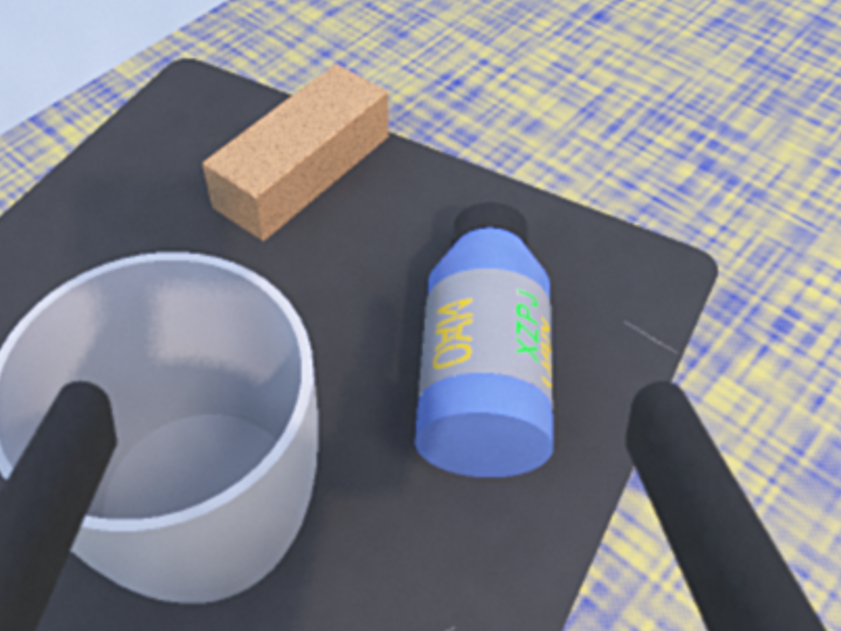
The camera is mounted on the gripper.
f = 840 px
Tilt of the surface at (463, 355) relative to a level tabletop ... 24 deg
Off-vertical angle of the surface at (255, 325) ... 2 deg
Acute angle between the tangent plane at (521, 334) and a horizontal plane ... 26 deg
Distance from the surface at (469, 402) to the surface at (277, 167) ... 14.6 cm
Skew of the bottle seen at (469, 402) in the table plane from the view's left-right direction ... 86 deg
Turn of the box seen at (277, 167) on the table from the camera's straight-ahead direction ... 35 deg
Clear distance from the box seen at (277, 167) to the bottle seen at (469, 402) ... 7.0 cm
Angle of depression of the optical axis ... 53 deg
